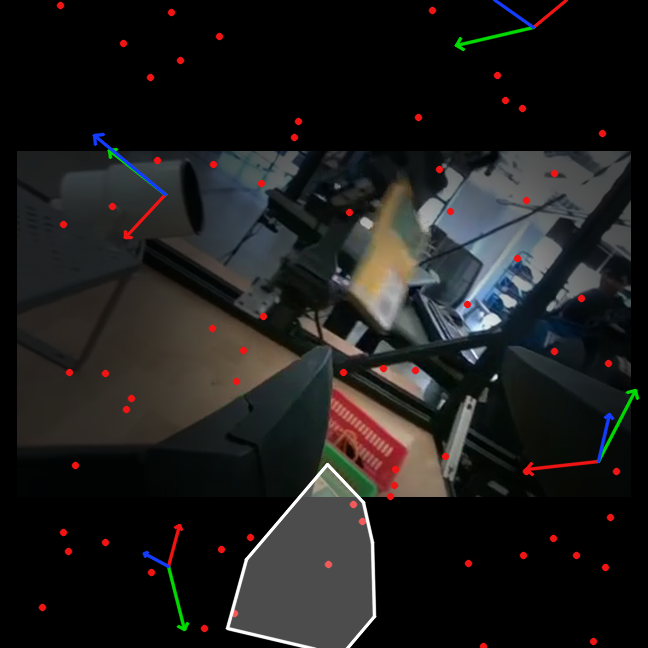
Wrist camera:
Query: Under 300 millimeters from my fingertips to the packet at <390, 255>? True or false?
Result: True
